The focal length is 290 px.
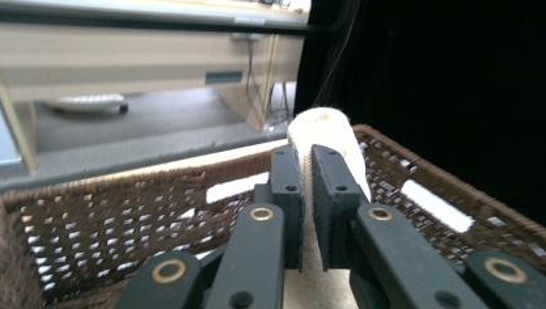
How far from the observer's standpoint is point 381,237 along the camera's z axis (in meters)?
0.060

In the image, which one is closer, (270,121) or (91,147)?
(91,147)

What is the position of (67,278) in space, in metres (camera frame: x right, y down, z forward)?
(-0.182, 0.110, 0.251)

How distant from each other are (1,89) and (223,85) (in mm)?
922

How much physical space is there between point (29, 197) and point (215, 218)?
0.520 feet

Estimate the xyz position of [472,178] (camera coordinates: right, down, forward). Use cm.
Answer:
(84.9, 10.3, 120.1)

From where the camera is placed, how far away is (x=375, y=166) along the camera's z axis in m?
0.383

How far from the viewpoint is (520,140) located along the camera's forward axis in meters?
1.047

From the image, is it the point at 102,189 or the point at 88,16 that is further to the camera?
the point at 88,16

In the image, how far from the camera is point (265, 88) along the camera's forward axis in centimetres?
175.5

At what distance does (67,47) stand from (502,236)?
143.5cm

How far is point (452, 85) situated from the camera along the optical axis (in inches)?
47.78

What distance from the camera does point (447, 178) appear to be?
1.018ft

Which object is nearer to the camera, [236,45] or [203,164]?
[203,164]

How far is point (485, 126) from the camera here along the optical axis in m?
1.135

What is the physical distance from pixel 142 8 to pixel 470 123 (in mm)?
1422

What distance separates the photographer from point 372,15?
1.389 meters

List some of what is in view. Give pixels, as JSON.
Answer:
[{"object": "beige cloth", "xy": [326, 135]}]
